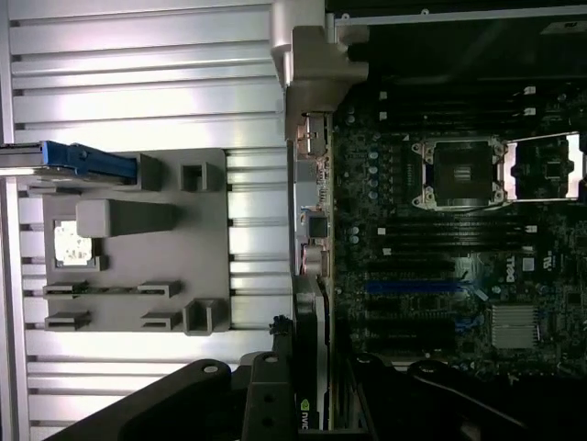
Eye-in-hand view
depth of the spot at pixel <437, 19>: 22.9 cm
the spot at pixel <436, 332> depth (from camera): 38.1 cm
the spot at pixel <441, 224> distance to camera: 37.6 cm
